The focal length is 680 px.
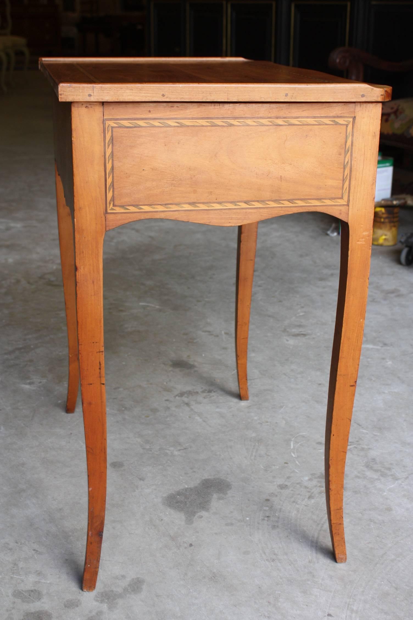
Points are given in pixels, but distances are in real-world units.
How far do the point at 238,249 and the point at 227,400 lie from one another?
39 cm

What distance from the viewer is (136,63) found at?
1.47 m

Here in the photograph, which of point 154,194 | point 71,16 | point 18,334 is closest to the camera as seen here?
point 154,194

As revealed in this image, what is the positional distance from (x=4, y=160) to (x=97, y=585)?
156 inches

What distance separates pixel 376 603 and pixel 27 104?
7.14 meters

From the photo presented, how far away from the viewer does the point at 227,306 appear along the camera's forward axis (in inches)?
91.9

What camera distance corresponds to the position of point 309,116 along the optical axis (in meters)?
1.01

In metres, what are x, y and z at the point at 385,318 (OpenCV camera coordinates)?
(0.58, 0.03, 2.23)

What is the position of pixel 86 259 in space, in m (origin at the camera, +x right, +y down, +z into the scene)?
(-0.18, -0.08, 1.01)

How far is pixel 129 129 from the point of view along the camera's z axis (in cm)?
96

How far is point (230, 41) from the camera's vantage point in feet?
16.9

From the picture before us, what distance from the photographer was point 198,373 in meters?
1.89

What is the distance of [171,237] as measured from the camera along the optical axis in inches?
124

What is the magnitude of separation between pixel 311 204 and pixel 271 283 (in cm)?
150

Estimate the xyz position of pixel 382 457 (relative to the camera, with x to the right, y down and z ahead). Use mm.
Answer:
(387, 322, 1501)

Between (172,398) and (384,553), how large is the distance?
0.70m

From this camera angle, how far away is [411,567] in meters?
1.18

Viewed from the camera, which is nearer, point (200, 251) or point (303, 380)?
point (303, 380)

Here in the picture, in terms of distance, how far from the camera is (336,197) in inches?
41.7

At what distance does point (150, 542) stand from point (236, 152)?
707mm

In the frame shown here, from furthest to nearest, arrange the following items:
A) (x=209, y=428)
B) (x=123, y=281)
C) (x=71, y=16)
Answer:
1. (x=71, y=16)
2. (x=123, y=281)
3. (x=209, y=428)

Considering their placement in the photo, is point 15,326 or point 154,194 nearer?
point 154,194

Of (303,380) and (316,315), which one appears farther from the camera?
(316,315)
